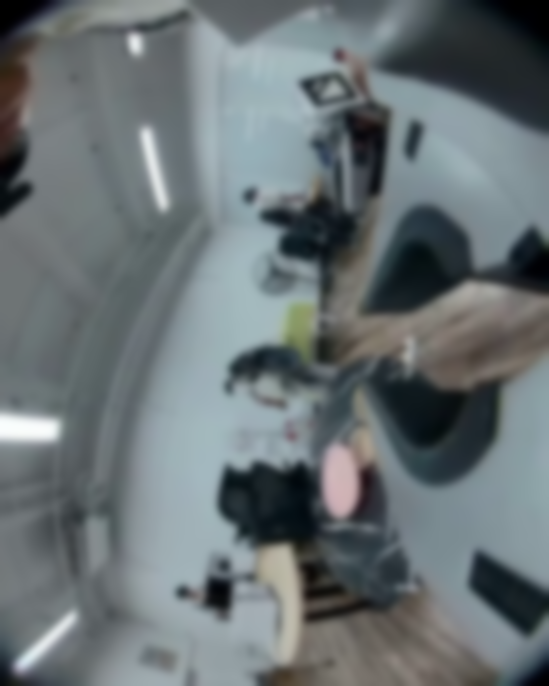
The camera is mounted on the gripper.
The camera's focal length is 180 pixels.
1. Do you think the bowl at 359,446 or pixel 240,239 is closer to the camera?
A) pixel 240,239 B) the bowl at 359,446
B
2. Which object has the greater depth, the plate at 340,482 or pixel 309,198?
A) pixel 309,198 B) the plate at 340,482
A
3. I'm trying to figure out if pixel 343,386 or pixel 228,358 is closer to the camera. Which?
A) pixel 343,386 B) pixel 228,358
A
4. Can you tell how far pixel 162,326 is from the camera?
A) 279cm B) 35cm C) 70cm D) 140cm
A
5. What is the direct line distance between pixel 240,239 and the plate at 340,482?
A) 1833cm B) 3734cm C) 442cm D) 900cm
C
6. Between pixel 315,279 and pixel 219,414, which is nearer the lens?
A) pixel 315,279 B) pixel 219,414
B
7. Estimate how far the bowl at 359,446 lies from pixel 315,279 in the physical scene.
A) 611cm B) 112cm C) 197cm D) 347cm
D
